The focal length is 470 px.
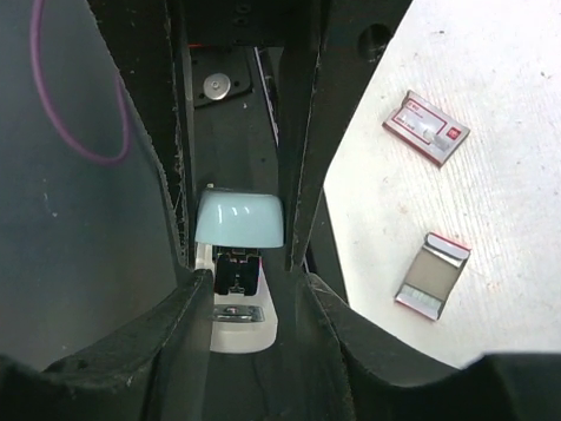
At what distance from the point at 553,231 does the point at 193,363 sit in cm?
38.9

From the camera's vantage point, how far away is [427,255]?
0.42 m

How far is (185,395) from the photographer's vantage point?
0.309 ft

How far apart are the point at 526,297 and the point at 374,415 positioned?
40.2 centimetres

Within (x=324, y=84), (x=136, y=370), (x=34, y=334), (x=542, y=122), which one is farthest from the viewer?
(x=34, y=334)

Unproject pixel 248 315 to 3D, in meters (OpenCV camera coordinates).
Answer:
(-0.011, 0.035, 0.153)

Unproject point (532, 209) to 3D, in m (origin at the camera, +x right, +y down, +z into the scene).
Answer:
(0.218, -0.001, 0.408)

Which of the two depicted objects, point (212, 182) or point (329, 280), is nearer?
point (329, 280)

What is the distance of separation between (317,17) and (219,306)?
0.09 metres

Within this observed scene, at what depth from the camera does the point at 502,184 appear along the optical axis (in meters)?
0.42

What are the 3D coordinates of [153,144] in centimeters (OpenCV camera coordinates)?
(-3.4, -1.8, 12.4)

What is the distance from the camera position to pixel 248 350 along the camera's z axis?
0.492 feet

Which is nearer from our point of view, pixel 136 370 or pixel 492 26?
pixel 136 370

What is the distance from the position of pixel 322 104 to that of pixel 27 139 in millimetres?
534

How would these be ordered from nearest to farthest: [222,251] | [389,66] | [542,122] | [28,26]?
[222,251] → [542,122] → [389,66] → [28,26]

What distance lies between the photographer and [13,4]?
0.59m

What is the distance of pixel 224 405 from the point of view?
17.50 inches

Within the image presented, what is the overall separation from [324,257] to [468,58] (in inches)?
9.04

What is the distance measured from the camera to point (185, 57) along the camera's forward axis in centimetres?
12.7

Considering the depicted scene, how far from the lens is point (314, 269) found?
0.45m

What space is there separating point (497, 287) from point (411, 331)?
83 mm

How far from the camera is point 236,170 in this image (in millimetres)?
477

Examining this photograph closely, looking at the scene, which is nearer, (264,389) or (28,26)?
(264,389)
